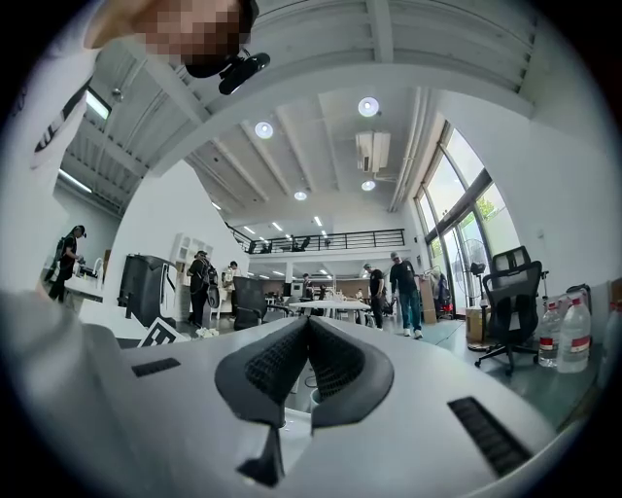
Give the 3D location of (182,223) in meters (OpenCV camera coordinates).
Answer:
(-2.845, -0.498, 2.624)

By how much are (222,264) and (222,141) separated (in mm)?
4300

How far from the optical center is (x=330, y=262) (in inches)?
239.89

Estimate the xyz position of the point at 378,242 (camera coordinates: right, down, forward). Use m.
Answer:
(2.785, -0.126, 5.735)

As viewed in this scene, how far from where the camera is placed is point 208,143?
3910mm

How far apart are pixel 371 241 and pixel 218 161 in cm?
695.3

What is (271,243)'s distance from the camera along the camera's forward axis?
7280 millimetres

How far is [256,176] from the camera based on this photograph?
19.300ft

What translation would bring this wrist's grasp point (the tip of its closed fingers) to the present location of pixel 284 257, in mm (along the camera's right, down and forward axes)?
(-1182, 463, 6381)

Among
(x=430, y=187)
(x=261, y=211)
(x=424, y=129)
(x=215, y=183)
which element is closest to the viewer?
(x=424, y=129)

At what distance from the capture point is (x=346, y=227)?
6.144 metres

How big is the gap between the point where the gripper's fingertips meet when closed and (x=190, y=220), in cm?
397.4

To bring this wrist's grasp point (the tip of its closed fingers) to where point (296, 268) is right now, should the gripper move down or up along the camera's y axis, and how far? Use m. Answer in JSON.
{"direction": "down", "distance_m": 1.009}

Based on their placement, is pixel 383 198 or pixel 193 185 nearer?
pixel 193 185

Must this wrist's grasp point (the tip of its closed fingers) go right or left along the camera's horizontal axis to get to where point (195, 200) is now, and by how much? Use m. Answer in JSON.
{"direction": "left", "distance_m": 2.826}

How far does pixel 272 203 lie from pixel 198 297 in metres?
5.689

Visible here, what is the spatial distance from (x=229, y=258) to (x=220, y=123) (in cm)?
377.9

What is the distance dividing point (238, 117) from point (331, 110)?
12.233ft

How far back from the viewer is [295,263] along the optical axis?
252.76 inches

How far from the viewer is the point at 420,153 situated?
3223 mm

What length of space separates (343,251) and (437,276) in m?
3.484

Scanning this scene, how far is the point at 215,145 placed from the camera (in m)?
4.005

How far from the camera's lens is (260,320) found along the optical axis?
47.73 inches

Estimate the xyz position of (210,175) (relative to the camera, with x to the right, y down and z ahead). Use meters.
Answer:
(-4.161, -2.909, 5.061)

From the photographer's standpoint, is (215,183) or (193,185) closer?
(193,185)

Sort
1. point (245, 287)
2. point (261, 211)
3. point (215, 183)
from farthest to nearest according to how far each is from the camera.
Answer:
point (261, 211), point (215, 183), point (245, 287)

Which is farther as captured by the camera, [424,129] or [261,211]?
[261,211]
